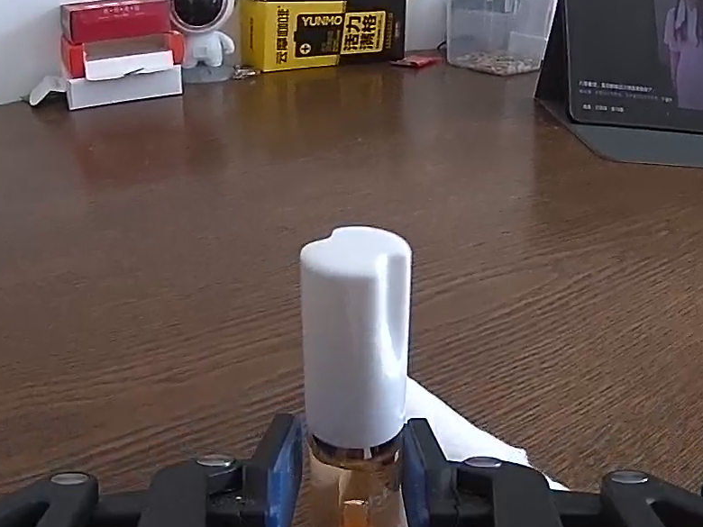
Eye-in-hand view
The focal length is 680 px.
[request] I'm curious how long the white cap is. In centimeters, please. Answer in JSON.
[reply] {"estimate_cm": 4.0}
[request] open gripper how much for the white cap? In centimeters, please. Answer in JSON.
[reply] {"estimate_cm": 1.8}
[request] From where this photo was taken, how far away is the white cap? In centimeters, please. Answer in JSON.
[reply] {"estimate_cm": 11.0}
